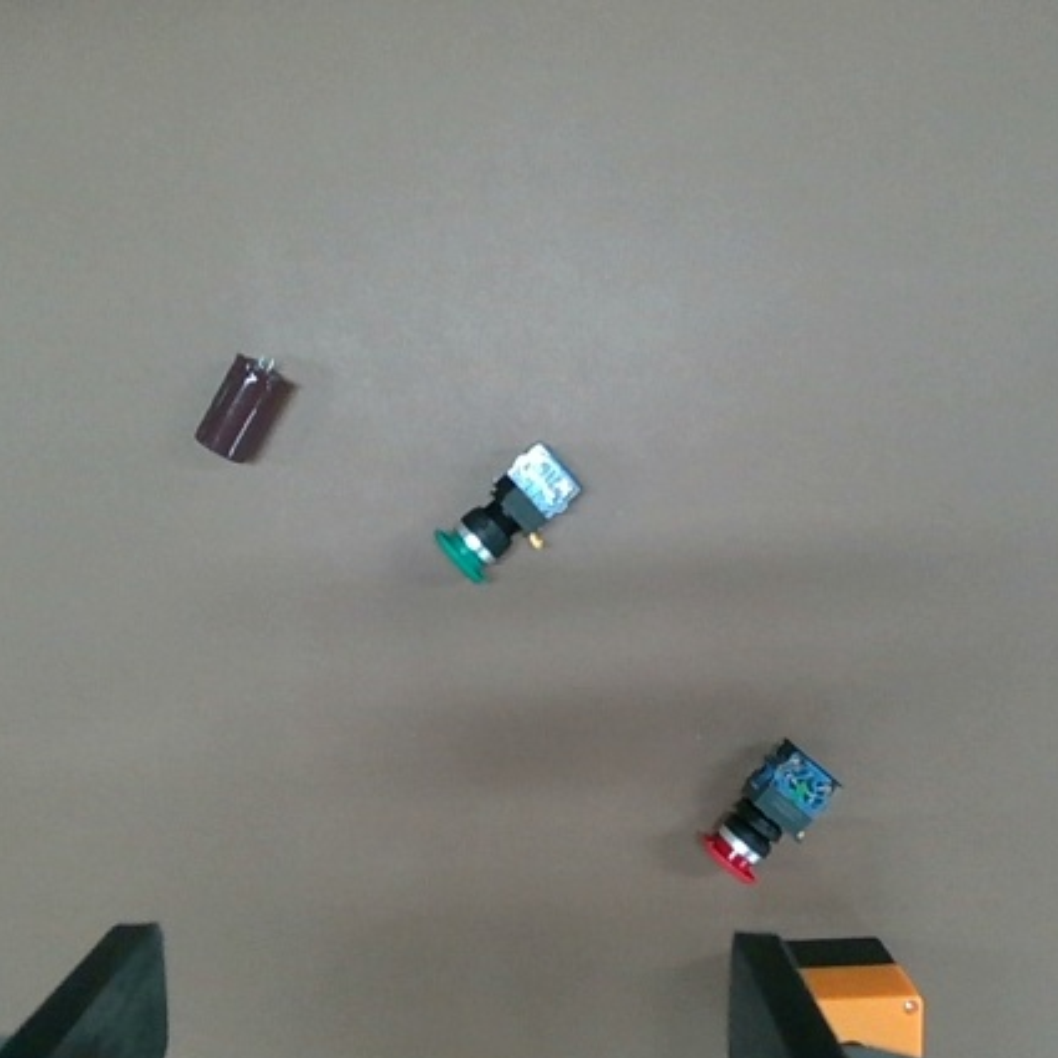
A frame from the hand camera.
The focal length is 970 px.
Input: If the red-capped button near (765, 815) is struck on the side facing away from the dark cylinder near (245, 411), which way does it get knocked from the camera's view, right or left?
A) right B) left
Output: B) left
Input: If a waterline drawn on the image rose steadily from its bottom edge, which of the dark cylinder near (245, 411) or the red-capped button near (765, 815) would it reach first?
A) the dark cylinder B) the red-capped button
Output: B) the red-capped button
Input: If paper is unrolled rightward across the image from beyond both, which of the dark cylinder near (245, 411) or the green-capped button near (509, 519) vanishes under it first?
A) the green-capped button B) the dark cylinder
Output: B) the dark cylinder
